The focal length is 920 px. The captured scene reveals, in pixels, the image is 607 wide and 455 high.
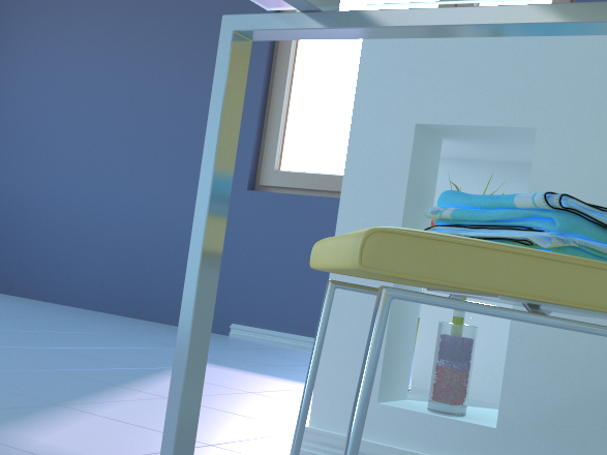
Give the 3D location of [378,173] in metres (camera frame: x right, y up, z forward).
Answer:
(0.13, 0.10, 1.64)

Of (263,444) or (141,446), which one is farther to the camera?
(263,444)

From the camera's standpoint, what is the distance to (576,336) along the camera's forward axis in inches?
56.1

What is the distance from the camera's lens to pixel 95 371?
2458mm

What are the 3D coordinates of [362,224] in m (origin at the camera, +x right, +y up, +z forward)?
(0.11, 0.00, 1.64)

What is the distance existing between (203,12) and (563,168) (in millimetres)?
3541

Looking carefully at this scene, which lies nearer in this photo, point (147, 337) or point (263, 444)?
point (263, 444)

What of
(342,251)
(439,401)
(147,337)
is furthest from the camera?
(147,337)

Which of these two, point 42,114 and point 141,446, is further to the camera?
point 42,114

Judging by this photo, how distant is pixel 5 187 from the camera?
5.33 meters

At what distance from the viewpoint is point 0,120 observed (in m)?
5.42

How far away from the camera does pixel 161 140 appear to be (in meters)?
4.77

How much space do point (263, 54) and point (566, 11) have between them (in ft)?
12.8

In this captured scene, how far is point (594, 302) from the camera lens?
0.80m

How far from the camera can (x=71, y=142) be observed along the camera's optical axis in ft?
16.7

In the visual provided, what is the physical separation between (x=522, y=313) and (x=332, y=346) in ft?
2.84

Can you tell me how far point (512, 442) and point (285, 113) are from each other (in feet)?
10.5

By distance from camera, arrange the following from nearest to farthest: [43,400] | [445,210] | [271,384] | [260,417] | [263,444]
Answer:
1. [445,210]
2. [263,444]
3. [43,400]
4. [260,417]
5. [271,384]

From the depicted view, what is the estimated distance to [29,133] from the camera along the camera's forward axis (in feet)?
17.3

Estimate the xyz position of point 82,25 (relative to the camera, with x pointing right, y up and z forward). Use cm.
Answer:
(-123, 113, 517)

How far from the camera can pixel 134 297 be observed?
15.6ft

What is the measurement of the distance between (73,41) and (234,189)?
1.45 metres

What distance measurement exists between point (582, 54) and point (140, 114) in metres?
3.66
